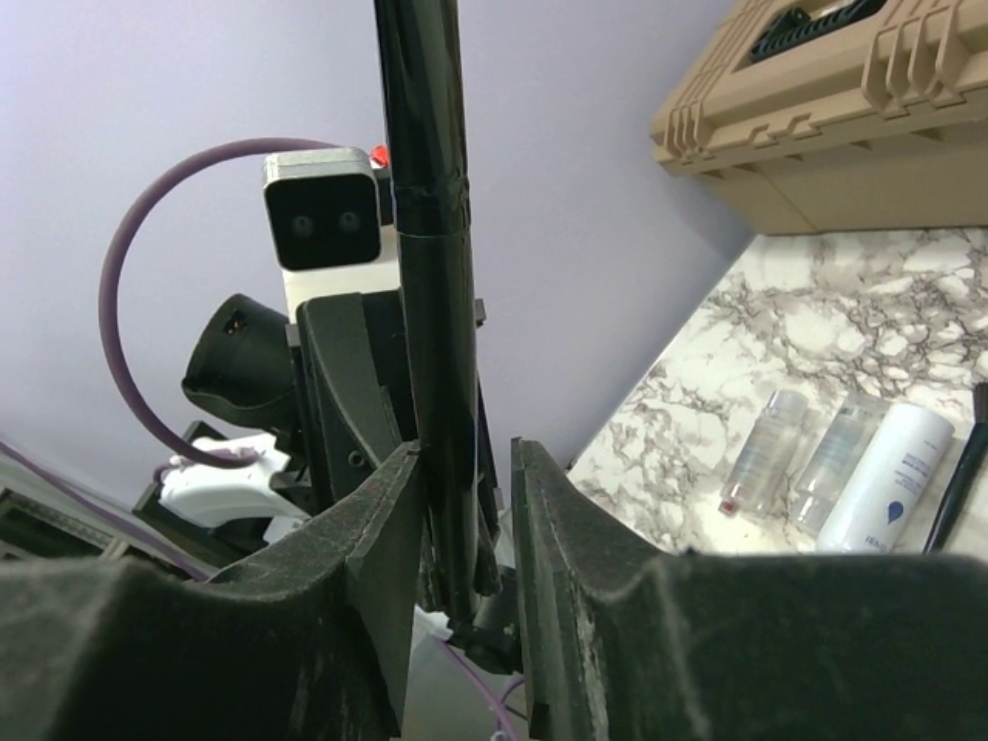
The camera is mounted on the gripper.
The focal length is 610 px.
Check the distance from my fingertips to the black-handled brush. Tell me briefly.
Answer:
That's about 16.9in.
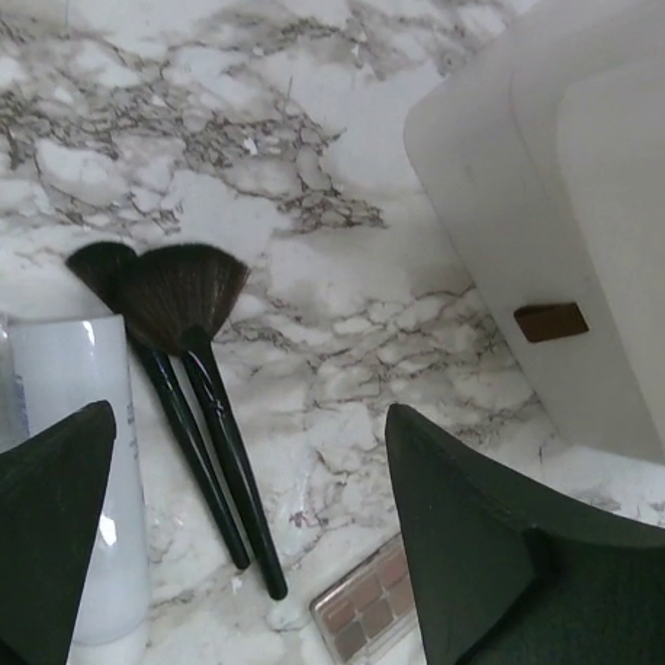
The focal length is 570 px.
Check the distance from my fingertips to the palette. Tell me briefly.
Answer:
That's about 9.2in.
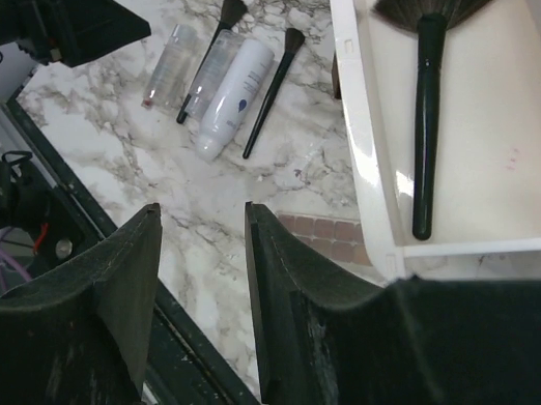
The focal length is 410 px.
Check the distance from my fingertips to the handle at (432, 26). Tell me briefly.
Answer:
That's about 8.5in.
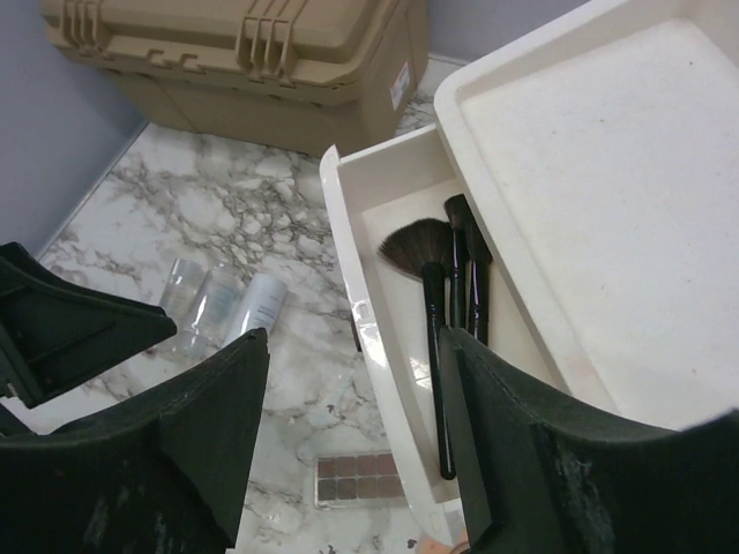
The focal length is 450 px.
Check the distance from my fingertips to the black-handled brush at (419, 248). Tell me briefly.
Answer:
That's about 8.2in.
